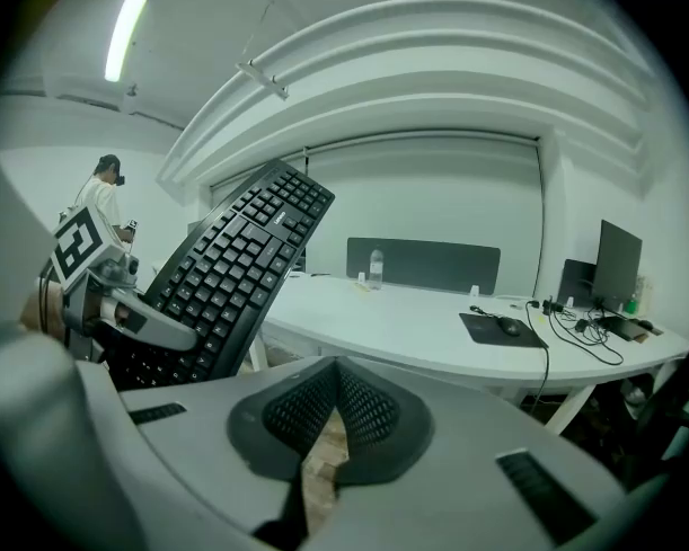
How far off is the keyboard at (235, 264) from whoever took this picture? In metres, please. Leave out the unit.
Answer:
0.186
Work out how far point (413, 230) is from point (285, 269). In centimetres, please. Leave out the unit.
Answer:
103.9
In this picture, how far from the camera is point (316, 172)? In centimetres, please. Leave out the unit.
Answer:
127.7
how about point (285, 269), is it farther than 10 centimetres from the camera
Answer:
yes
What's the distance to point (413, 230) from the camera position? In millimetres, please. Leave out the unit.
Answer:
1060
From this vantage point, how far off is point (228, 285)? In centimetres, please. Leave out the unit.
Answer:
17.4
